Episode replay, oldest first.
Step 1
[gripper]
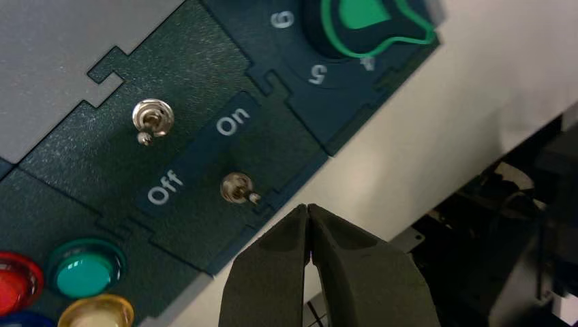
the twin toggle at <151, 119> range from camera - 132 mm
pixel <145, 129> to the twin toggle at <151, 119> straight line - 5 mm
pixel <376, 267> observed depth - 78 mm
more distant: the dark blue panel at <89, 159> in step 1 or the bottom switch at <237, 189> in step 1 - the bottom switch
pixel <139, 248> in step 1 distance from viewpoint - 149 mm
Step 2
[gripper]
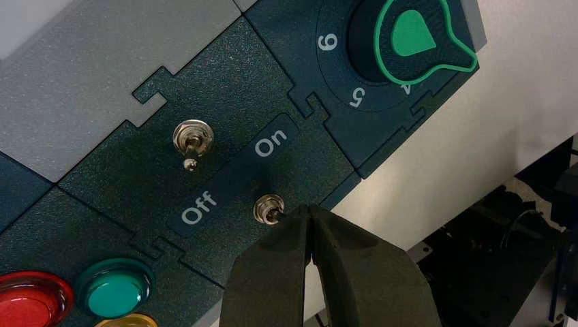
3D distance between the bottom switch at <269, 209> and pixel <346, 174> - 50 mm
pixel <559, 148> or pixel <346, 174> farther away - pixel <559, 148>
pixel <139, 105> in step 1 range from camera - 128 mm
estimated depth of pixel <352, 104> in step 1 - 172 mm
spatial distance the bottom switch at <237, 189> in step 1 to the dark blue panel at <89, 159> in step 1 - 68 mm
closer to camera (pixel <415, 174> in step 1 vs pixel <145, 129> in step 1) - pixel <145, 129> in step 1
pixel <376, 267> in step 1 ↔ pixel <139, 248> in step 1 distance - 123 mm
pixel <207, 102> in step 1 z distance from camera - 139 mm
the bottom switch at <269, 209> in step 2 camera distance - 154 mm
